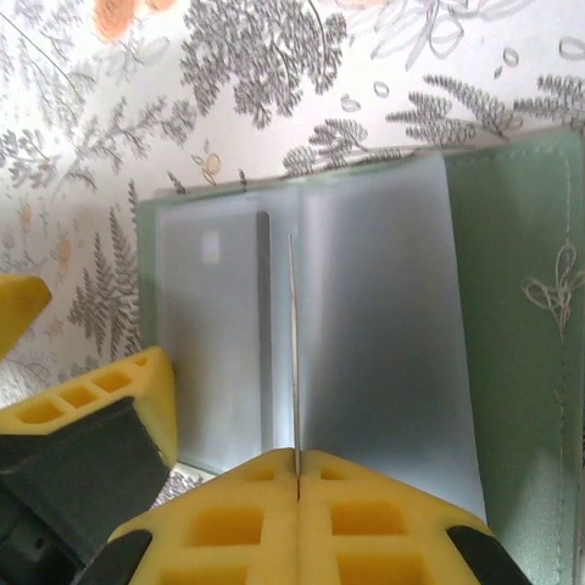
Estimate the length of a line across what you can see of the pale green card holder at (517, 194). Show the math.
Physical size ≈ 2.4 cm
Edge pixels: (470, 369), (582, 357)
Apparent size = √((582 − 470)² + (369 − 357)²) = 113 px
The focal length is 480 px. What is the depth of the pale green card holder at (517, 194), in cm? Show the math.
Distance = focal length × physical size / apparent size = 480 × 2.4 / 113 = 10.2 cm
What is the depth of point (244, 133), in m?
0.168
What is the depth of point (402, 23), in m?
0.129
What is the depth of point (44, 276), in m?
0.275
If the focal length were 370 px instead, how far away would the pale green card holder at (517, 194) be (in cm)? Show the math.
Distance = focal length × physical size / apparent size = 370 × 2.4 / 113 = 7.9 cm
